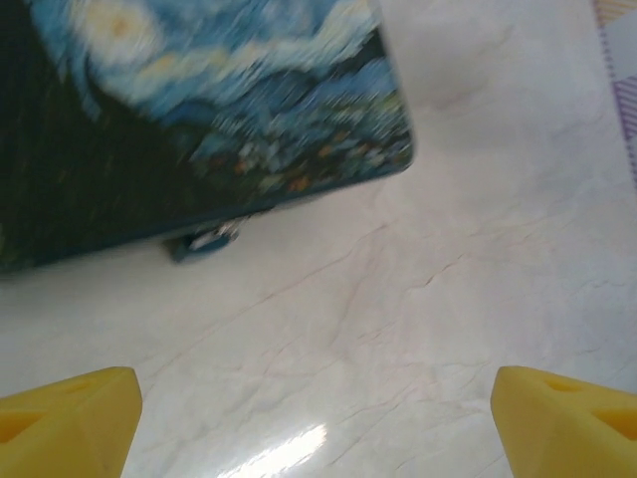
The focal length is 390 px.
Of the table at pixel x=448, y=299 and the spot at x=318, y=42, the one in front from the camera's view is the spot at x=318, y=42.
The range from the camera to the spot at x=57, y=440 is 0.065 m.
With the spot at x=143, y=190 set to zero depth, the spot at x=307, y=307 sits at 0.111 m.
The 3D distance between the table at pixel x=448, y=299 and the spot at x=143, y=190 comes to 0.237 m.
